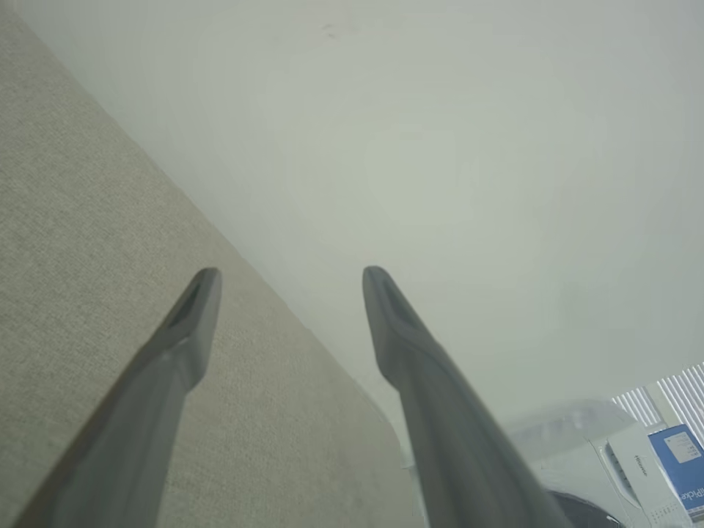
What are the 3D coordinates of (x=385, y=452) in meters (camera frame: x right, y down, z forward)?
(0.052, 0.304, 0.592)

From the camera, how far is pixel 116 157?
12.16 inches

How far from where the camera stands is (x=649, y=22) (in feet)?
1.841

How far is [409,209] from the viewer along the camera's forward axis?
67.2cm

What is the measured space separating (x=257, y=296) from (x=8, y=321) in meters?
0.285

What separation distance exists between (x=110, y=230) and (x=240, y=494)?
219mm

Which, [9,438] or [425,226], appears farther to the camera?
[425,226]

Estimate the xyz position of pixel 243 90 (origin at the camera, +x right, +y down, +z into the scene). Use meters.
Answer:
(-0.157, -0.253, 0.494)

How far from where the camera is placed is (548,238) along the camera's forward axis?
2.555 ft

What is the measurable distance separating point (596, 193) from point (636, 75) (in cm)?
21.1

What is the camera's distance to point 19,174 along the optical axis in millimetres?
197

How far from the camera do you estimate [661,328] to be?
103.2 centimetres

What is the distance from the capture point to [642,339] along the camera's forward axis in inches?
41.32

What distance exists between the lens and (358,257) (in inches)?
27.92

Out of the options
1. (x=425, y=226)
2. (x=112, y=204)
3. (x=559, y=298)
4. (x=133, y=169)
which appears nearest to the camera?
(x=112, y=204)

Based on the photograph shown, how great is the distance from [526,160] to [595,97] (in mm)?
138

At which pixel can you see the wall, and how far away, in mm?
(497,146), 633 mm

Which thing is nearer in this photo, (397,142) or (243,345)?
(243,345)
